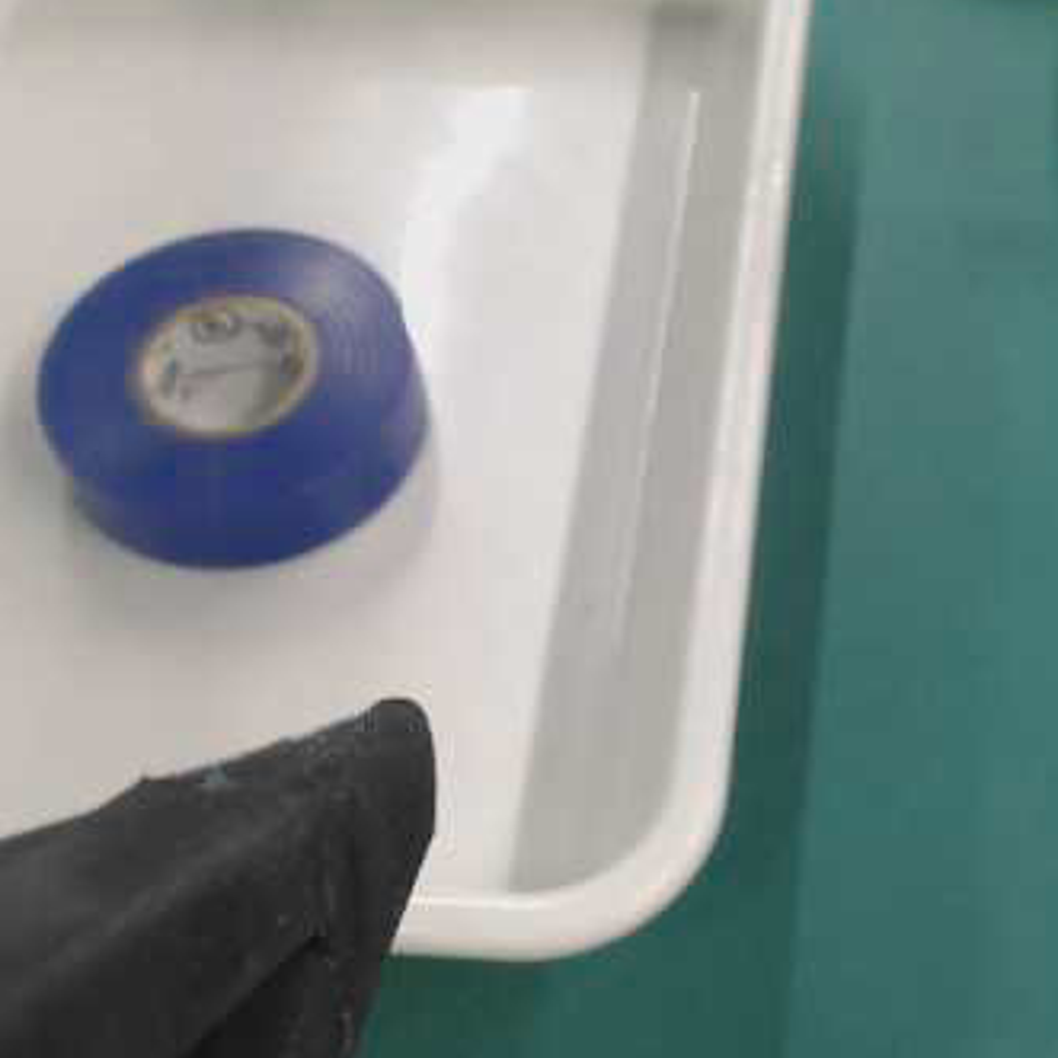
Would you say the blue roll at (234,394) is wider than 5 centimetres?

Yep

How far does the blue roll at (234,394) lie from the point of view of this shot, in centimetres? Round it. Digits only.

42

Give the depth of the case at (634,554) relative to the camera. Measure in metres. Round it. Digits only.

0.41

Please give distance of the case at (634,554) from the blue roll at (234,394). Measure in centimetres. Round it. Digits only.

9

